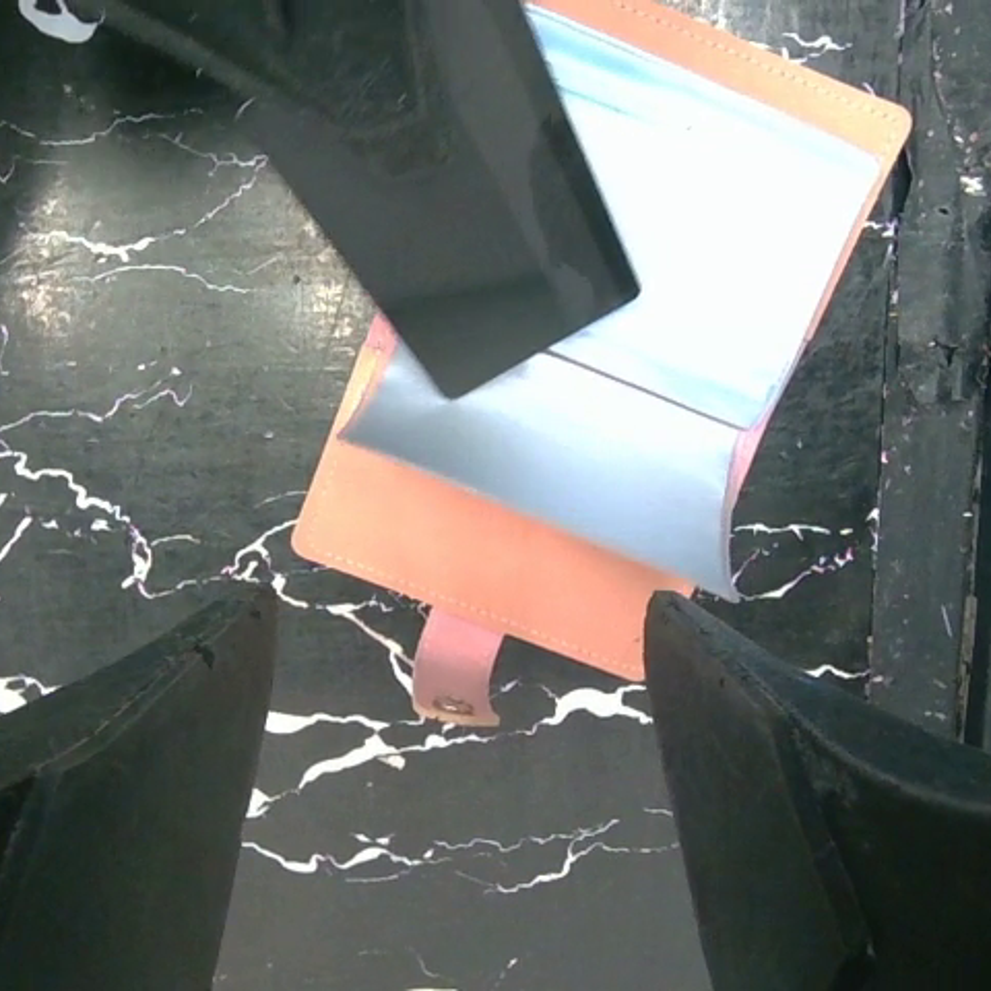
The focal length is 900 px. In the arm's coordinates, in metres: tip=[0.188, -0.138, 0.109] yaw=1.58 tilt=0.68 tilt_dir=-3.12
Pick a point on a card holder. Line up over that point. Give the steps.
Card holder: pixel (525, 500)
Where the gripper would land: (462, 505)
Offset right in the image ≈ 0.016 m
Offset up in the image ≈ 0.003 m
Image right, in the arm's axes = (cos(yaw), sin(yaw)) = (cos(1.58), sin(1.58)) = (-0.009, 1.000)
Image up, in the arm's axes = (-sin(yaw), cos(yaw)) = (-1.000, -0.009)
Move = offset right × image right + offset up × image up = 0.016 × (-0.009, 1.000) + 0.003 × (-1.000, -0.009) = (-0.003, 0.016) m
New position = tip + move = (0.188, -0.138) + (-0.003, 0.016) = (0.185, -0.122) m
Distance to move = √((-0.003)² + 0.016²) = 0.016 m
Lined up already (within 0.02 m)? 0.016 < 0.02, so yes
